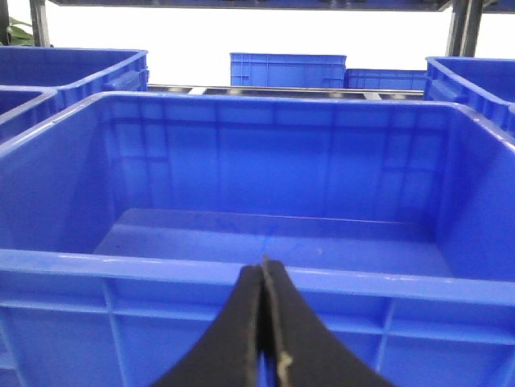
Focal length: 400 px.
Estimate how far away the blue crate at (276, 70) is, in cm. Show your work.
True size ≈ 42.2 cm
Edge pixels: (231, 69), (344, 71)
Size in pixels = √((344 − 231)² + (71 − 69)²) = 113 px
Depth = focal length × true size / size in pixels = 400 × 42.2 / 113 = 149.4 cm
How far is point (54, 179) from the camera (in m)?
0.377
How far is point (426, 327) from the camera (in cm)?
19.1
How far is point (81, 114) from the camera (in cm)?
42.6
